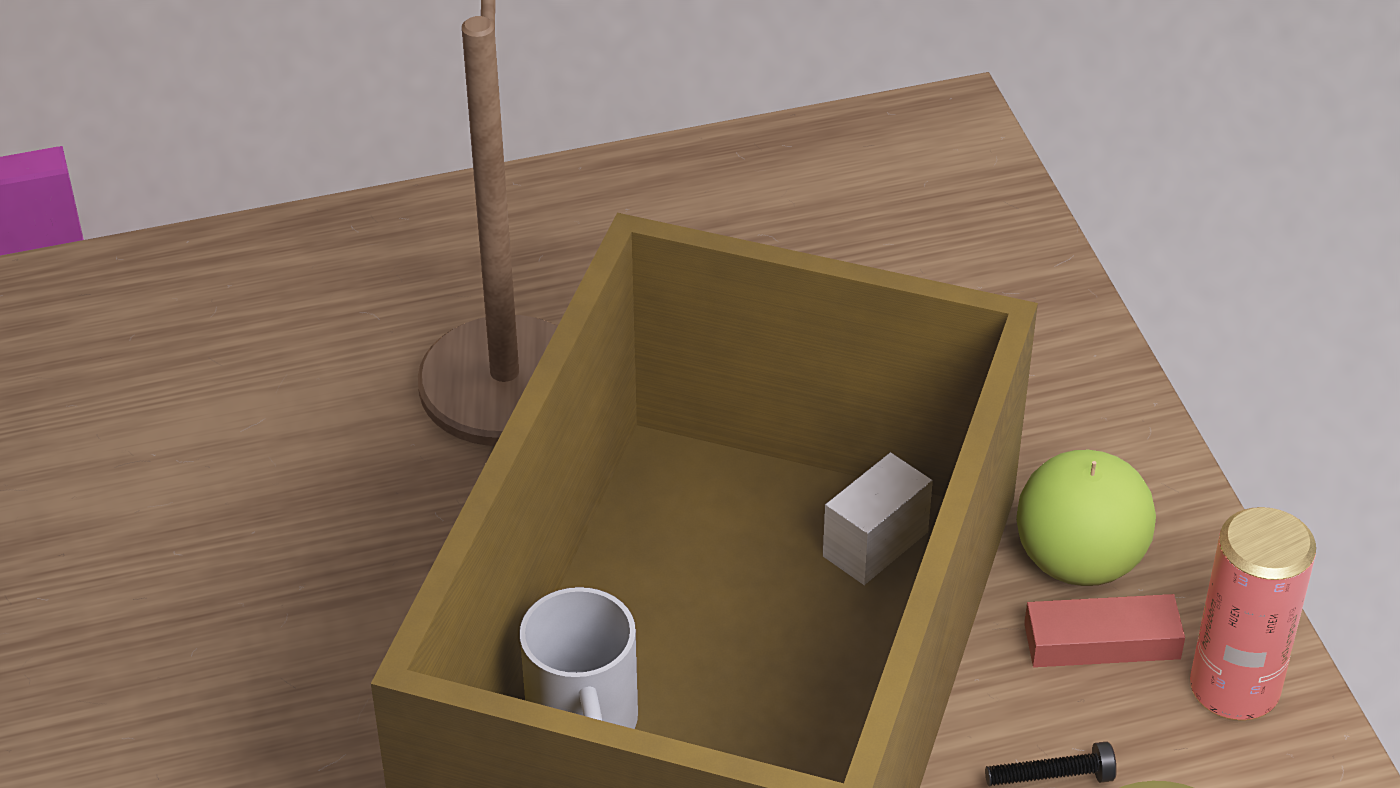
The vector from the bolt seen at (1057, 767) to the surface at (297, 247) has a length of 2.2 feet.
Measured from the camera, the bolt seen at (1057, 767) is 4.9 feet away.
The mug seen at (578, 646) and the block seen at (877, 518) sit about 0.6 feet from each other.
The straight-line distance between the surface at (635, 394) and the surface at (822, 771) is 1.0 feet.
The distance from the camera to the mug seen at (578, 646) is 5.0 feet.
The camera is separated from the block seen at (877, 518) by 5.2 feet.
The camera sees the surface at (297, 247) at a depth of 6.0 feet.
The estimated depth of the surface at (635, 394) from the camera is 5.5 feet.
